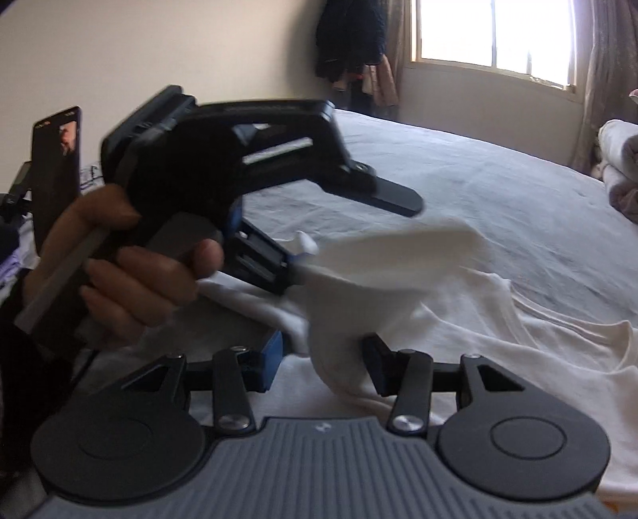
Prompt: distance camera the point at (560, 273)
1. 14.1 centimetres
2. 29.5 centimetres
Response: 2.

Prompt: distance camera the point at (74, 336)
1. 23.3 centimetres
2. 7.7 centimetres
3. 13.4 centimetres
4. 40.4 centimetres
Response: 3.

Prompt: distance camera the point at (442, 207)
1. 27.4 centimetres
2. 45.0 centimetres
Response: 2.

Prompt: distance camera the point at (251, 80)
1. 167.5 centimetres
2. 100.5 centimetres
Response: 1.

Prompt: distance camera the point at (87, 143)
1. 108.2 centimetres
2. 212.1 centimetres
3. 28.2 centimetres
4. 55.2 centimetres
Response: 1.

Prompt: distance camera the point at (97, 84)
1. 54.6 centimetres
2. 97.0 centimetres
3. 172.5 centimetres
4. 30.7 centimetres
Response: 2.

